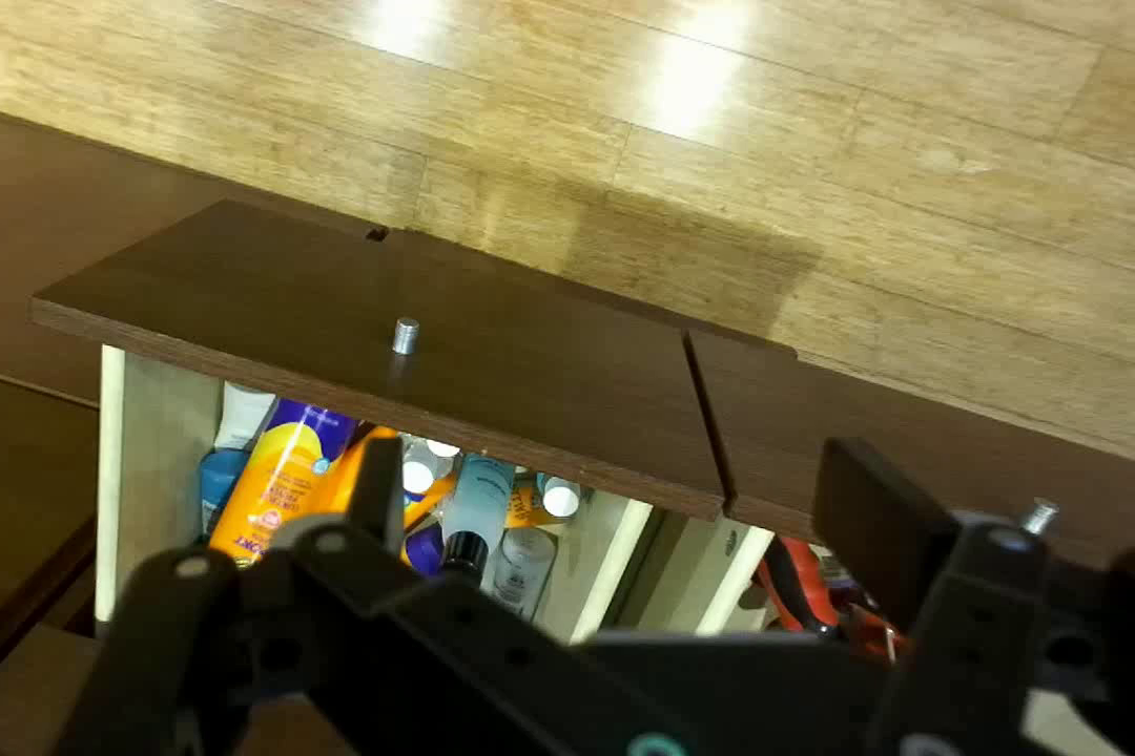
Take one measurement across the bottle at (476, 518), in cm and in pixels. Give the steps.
Real size ≈ 3.7 cm
Opposite edges: (447, 508), (502, 527)
Size in pixels = √((502 - 447)² + (527 - 508)²) = 58 px
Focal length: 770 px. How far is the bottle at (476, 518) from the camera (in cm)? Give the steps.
Depth = focal length × real size / size in pixels = 770 × 3.7 / 58 = 49.1 cm
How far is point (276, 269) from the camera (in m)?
0.472
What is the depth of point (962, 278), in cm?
118.3
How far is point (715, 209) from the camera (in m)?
1.191
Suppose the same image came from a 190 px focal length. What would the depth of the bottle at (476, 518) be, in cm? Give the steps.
Depth = focal length × real size / size in pixels = 190 × 3.7 / 58 = 12.1 cm
